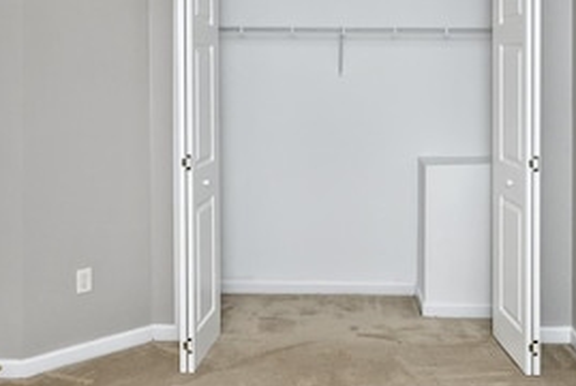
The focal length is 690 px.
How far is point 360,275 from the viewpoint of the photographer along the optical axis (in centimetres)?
459

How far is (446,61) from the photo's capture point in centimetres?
429

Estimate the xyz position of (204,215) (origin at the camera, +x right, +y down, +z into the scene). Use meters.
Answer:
(-0.42, 0.10, 3.65)

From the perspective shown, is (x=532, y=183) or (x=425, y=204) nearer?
(x=532, y=183)

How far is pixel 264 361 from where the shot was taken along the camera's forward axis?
364 centimetres

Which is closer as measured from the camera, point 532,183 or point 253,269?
point 532,183

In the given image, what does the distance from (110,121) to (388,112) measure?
5.67 ft

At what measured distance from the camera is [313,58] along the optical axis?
440cm

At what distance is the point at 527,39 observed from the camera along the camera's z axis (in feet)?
10.3

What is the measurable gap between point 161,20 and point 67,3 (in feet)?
1.66

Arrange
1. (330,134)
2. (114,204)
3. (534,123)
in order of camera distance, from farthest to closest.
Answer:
(330,134)
(114,204)
(534,123)

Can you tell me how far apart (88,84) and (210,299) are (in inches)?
50.6

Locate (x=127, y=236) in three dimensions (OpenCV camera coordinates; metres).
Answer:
(-0.84, 0.22, 3.85)

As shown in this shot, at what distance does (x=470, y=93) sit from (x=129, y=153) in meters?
2.11

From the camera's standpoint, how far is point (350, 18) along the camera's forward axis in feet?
14.2

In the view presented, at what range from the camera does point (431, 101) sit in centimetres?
435

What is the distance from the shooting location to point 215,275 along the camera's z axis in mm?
3890

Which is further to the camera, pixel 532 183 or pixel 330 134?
pixel 330 134

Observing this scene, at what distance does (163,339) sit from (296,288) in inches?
39.1

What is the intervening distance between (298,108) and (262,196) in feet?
2.04

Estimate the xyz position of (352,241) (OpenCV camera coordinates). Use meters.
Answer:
(0.43, 0.30, 4.57)

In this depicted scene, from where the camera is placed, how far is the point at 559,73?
3619 millimetres

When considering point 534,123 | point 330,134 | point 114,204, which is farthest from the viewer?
point 330,134
